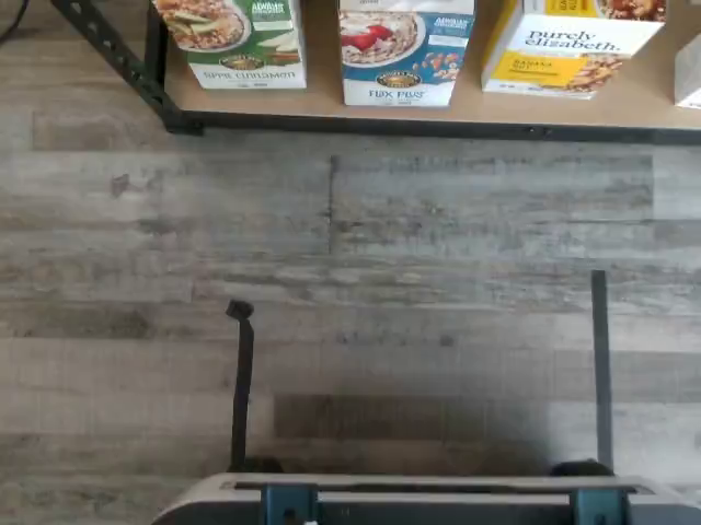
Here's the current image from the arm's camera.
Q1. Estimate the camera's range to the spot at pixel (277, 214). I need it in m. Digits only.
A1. 0.873

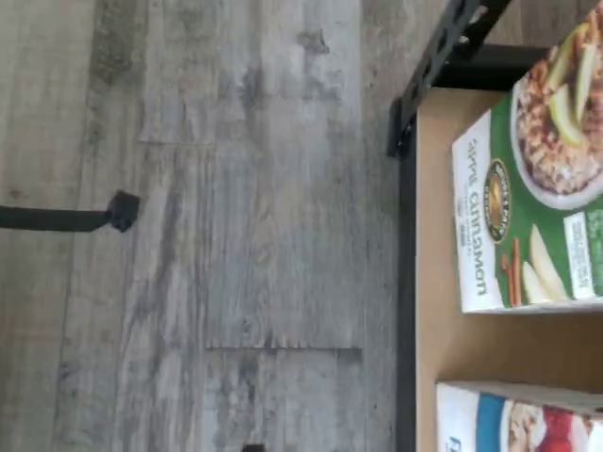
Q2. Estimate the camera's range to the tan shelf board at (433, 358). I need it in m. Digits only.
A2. 0.402

